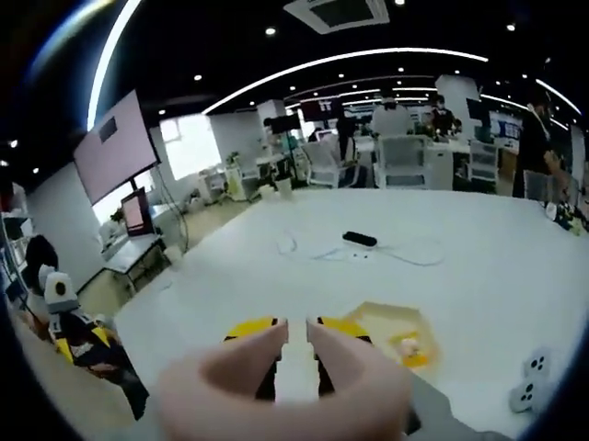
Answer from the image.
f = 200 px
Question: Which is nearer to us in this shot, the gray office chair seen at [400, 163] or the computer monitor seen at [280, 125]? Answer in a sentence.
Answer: The gray office chair is closer.

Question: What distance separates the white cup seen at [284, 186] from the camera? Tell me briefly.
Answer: Maybe 1005 millimetres.

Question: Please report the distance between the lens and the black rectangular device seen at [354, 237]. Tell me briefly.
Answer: About 585 millimetres from the camera.

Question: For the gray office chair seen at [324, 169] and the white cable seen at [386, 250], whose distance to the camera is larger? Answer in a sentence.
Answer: The gray office chair is further away.

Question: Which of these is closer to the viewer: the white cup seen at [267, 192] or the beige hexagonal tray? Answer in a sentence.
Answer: The beige hexagonal tray sits closer.

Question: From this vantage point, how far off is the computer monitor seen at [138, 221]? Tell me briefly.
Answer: 721 millimetres or so.

